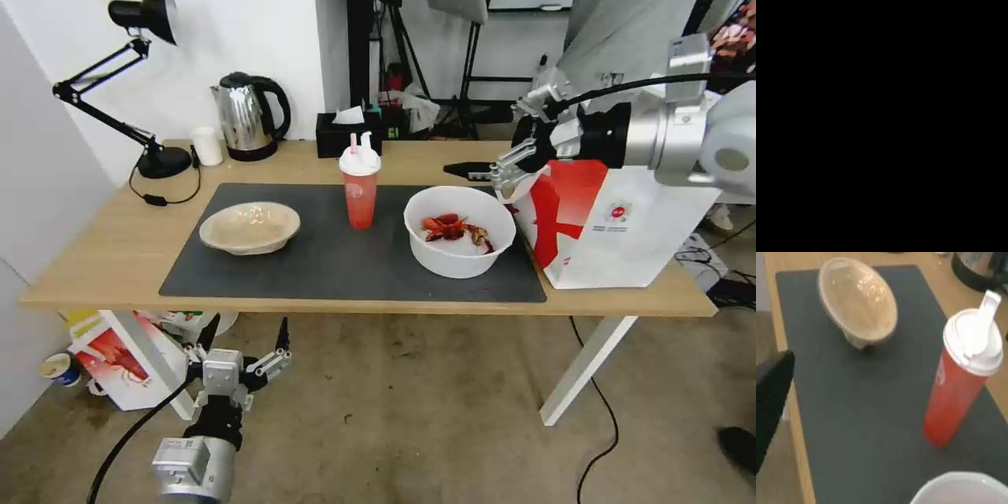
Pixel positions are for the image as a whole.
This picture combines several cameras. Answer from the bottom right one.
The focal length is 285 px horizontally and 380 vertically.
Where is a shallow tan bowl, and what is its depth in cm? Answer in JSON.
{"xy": [858, 300], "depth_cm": 64.8}
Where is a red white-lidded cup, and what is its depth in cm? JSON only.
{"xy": [960, 383], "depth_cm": 41.2}
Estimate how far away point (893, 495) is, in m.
0.453
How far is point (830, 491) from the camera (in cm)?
43.6
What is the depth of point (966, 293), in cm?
82.6
